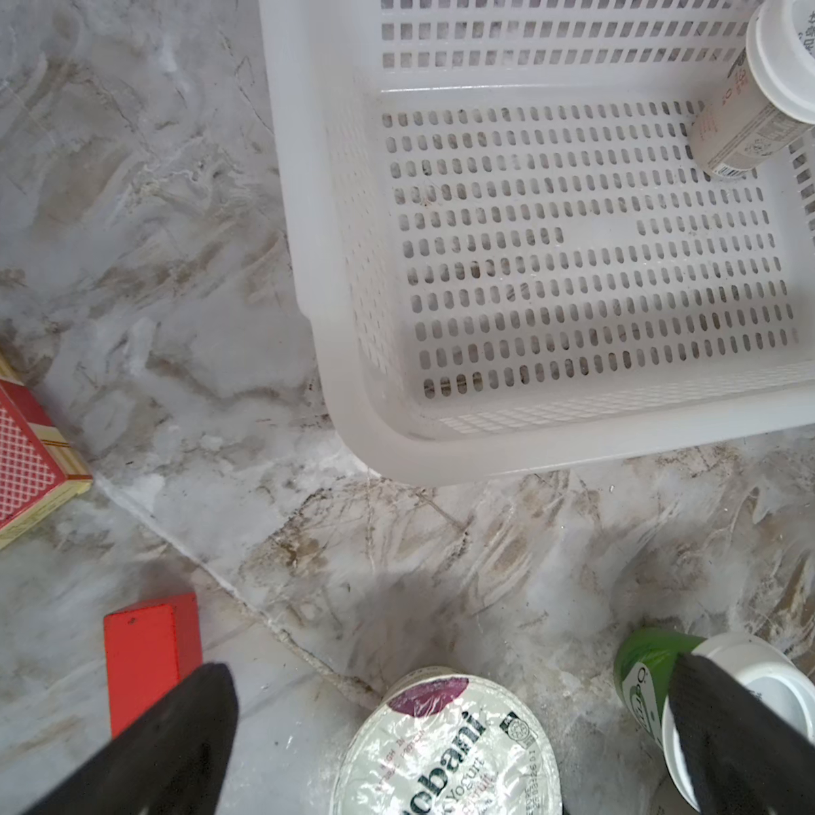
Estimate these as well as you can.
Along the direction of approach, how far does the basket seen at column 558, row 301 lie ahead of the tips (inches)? Approx. 8.3 in.
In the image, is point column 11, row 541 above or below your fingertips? Point column 11, row 541 appears above the fingertips in the image.
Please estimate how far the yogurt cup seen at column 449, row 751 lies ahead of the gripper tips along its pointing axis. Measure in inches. Around 1.8 in forward.
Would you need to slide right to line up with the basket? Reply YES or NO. YES
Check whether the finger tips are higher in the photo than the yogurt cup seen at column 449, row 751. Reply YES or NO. YES.
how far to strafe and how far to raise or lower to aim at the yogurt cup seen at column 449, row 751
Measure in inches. Shift 0.1 in left and 4.3 in down.
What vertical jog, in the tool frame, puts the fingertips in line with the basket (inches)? The basket is 1.0 in up.
